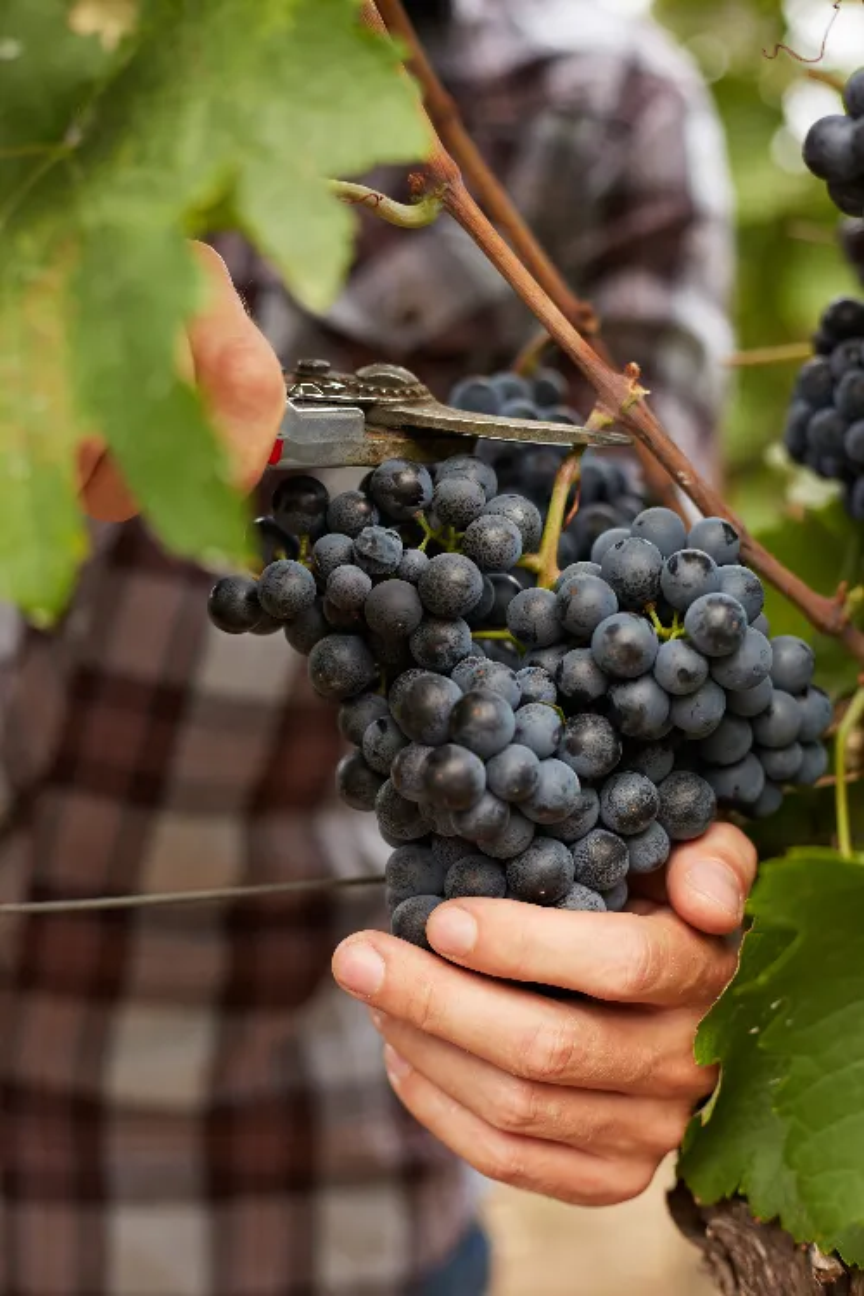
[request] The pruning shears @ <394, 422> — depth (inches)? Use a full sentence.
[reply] The pruning shears @ <394, 422> lie at roughly 20.0 in from the camera.
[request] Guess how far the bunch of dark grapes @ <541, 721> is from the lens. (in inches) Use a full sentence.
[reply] The scene depth at the bunch of dark grapes @ <541, 721> is 19.3 in.
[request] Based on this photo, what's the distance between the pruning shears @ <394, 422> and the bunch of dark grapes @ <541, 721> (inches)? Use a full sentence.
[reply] The distance of the pruning shears @ <394, 422> from the bunch of dark grapes @ <541, 721> is about 3.3 in.
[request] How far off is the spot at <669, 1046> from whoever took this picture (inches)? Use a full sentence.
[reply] The camera is separated from the spot at <669, 1046> by 21.1 in.
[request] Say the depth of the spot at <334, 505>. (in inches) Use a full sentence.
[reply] The depth of the spot at <334, 505> is 20.1 in.
